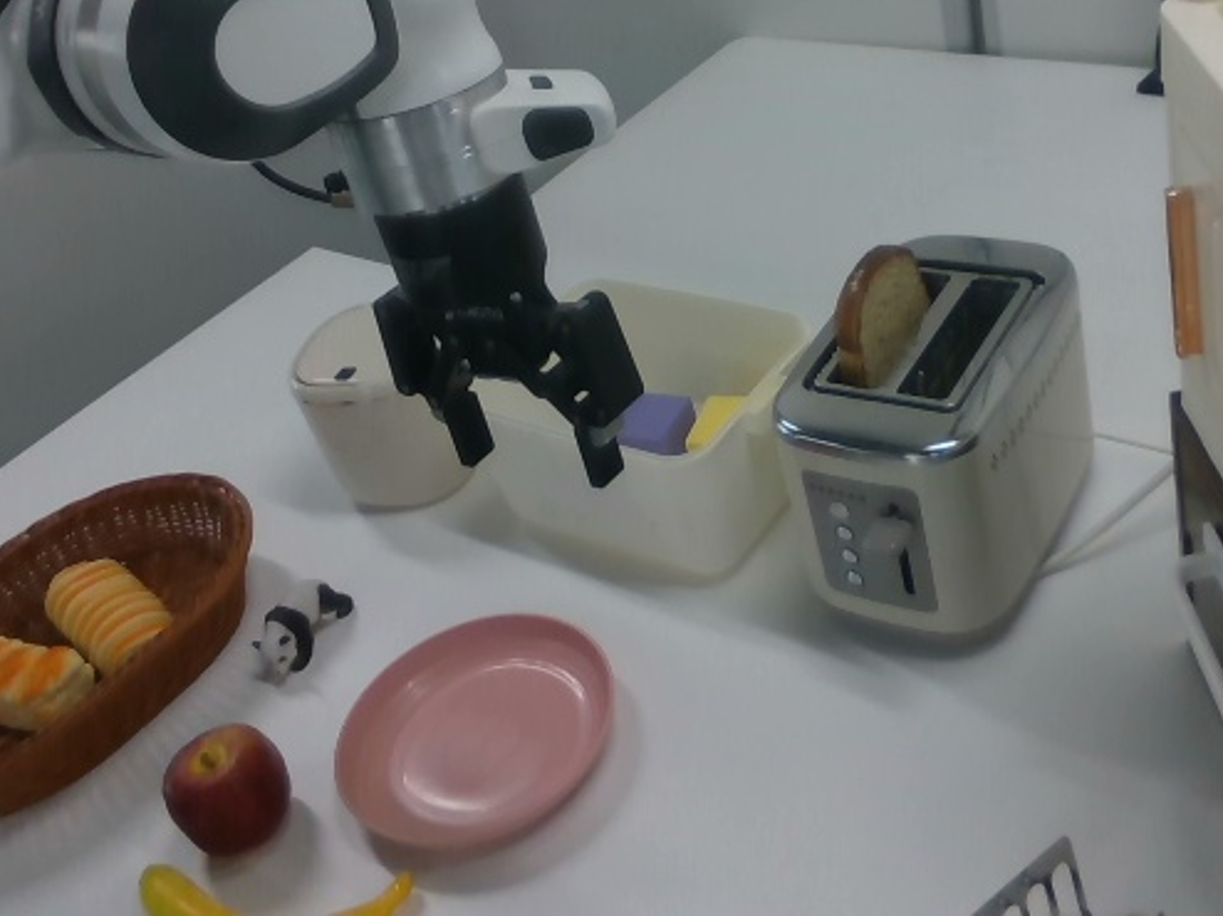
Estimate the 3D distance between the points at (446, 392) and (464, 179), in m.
0.149
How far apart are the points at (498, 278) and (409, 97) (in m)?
0.098
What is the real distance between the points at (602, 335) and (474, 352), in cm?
7.8
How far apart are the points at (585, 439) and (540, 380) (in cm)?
3.9
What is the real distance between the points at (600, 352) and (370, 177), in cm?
13.5
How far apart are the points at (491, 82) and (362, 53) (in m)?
0.080
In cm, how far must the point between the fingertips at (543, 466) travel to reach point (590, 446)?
5.6
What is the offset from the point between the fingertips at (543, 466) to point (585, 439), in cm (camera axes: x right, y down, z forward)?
2.6, -1.8, -5.0
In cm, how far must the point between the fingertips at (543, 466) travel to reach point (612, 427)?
6.4
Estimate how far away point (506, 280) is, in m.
0.716
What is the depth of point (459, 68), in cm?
67.1
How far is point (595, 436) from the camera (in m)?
0.749
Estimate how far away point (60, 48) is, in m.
0.621
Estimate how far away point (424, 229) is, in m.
0.698
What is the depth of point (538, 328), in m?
0.727
